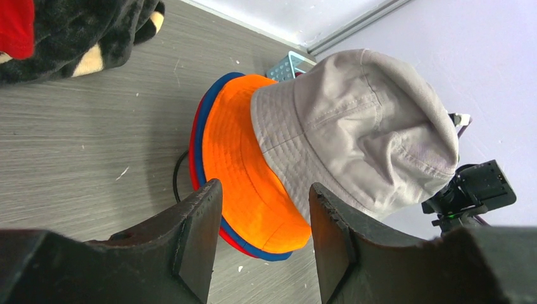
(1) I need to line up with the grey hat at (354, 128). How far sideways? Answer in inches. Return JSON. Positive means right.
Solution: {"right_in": 3.4}
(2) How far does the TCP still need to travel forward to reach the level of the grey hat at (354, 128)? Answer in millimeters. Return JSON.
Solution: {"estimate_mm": 104}
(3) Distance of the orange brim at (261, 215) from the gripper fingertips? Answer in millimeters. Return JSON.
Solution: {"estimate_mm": 161}
